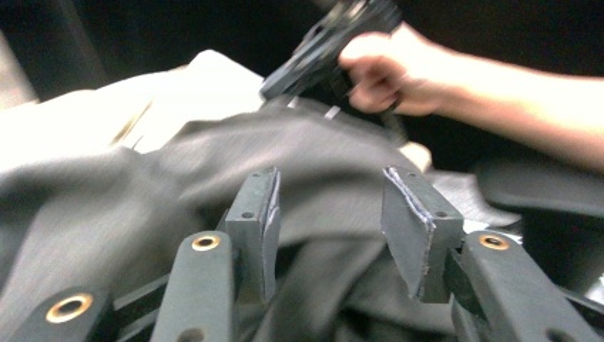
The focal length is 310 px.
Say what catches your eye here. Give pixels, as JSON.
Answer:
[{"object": "cloth", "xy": [143, 185]}]

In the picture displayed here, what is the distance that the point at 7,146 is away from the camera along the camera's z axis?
36.8 cm

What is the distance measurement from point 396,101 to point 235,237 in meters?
0.28

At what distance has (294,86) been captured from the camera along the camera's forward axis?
305mm

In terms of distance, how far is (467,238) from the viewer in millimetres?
69

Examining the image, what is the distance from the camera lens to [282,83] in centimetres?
30.6

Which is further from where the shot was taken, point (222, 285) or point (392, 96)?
point (392, 96)

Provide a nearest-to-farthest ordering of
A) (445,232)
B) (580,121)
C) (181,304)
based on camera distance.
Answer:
1. (181,304)
2. (445,232)
3. (580,121)

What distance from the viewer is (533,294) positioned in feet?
0.18

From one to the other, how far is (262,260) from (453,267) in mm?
45

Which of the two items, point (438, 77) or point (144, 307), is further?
point (438, 77)

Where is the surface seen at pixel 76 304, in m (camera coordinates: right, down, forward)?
(-0.041, 0.024, 0.056)

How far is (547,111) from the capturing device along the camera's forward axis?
288 millimetres

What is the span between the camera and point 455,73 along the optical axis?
29.6 cm

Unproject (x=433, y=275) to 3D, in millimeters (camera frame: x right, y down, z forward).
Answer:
(33, 26, 77)

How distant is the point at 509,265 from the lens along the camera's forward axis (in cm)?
6.1
